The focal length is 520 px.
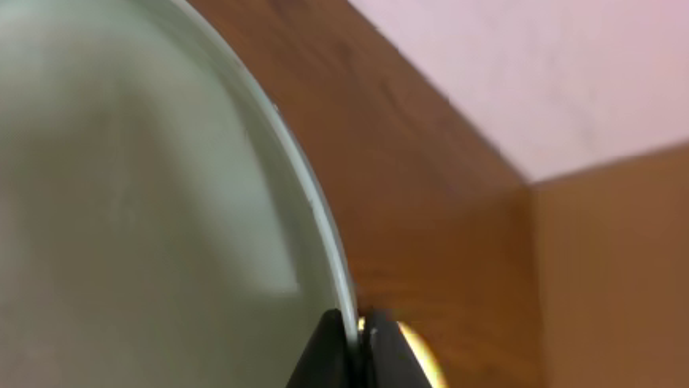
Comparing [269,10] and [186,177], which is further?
[269,10]

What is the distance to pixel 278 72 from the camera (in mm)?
474

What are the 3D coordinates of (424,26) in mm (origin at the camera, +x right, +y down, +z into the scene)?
(99, -207, 623)

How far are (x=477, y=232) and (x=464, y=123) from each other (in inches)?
6.52

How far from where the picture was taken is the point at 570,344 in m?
0.69

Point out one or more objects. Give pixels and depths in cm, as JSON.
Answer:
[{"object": "pale mint-blue plate", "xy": [48, 194], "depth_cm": 11.7}]

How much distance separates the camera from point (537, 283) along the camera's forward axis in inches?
30.37

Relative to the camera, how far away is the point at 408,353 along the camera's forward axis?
76 mm

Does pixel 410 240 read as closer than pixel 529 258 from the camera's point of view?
Yes

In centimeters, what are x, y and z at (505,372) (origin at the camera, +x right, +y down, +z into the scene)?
(19.5, 21.5, 63.7)

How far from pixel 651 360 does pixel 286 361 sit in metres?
0.66

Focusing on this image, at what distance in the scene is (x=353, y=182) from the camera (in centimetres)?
51.4

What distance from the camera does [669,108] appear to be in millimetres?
677

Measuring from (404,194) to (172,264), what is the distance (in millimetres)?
477

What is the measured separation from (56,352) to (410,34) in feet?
1.93

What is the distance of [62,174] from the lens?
0.381 ft

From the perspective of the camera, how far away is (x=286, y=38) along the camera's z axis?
1.624 feet
